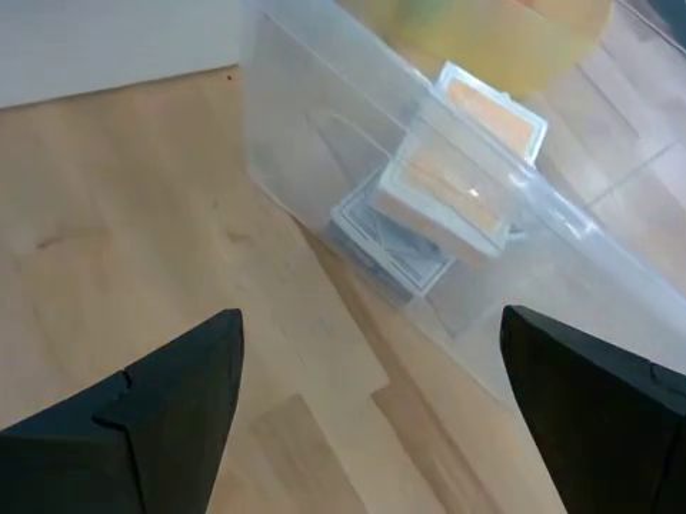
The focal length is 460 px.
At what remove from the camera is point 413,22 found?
0.318m

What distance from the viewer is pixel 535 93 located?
13.29 inches

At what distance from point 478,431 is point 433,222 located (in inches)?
4.56

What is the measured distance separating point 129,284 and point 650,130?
0.388 m

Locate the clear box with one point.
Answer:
(456,184)

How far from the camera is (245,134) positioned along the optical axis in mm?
269

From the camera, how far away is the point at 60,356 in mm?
208

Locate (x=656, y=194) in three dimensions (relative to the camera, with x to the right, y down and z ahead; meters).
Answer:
(0.229, -0.045, 0.340)

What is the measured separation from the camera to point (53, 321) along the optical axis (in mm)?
212

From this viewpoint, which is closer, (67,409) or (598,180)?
(67,409)

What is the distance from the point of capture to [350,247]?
0.258 m

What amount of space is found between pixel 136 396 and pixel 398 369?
193mm

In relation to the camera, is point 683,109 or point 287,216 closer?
point 287,216

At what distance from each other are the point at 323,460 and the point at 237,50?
0.753 feet

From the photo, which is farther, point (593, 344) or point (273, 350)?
point (273, 350)

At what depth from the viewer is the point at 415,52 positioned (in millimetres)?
331

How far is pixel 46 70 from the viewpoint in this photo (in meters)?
0.228

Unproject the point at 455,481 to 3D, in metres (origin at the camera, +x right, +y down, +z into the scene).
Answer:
(0.056, 0.112, 0.232)
